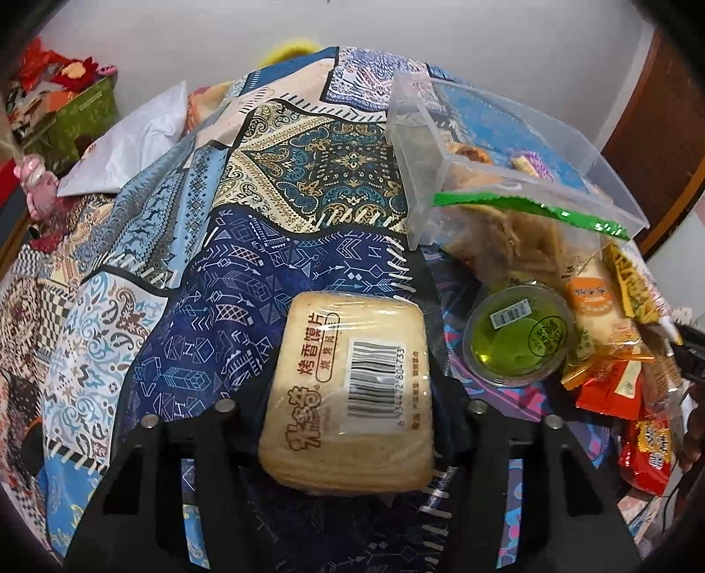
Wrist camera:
am i right that the green jelly cup at (x=518, y=340) is further from camera than the patterned bedspread at (x=185, y=282)
Return a boolean.
false

which is nearer, the surface at (x=455, y=87) or the surface at (x=568, y=224)
the surface at (x=568, y=224)

Depth reading at the surface at (x=169, y=214)?
199 millimeters

Checking: how far is the surface at (x=240, y=209) from my camera right now?
162 millimeters

Which of these two is further from the camera: the surface at (x=261, y=210), the surface at (x=445, y=345)?
the surface at (x=261, y=210)

What's the as-the-crow-flies distance from the green jelly cup at (x=518, y=340) to the patterned bedspread at (x=185, y=282)?
197 millimeters

